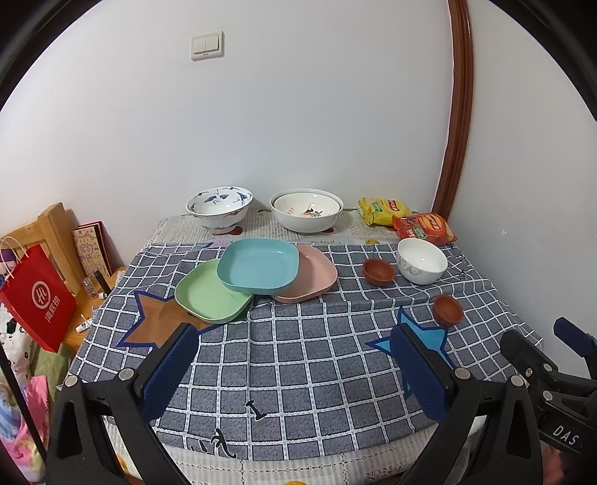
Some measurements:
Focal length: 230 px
### Of the two, the spot at (213, 194) and the blue plate @ (258, 266), which is closest to the camera?
the blue plate @ (258, 266)

### is the checked cloth @ (299, 358) nearer to camera compared to the green plate @ (209, 297)
yes

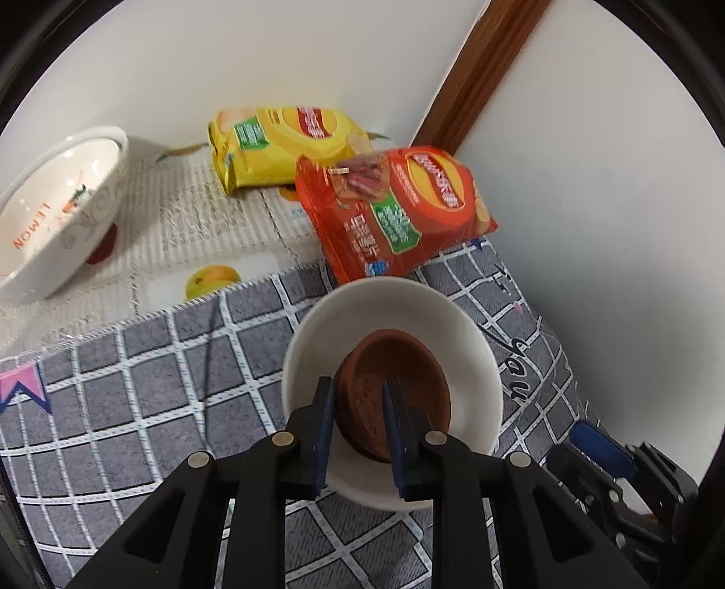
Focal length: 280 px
### Of the two, the spot at (355, 485) and the white bowl @ (476, 363), which is closest to the camera?
the spot at (355, 485)

### is the brown saucers @ (408, 376) nearer to camera compared to the spot at (280, 112)
yes

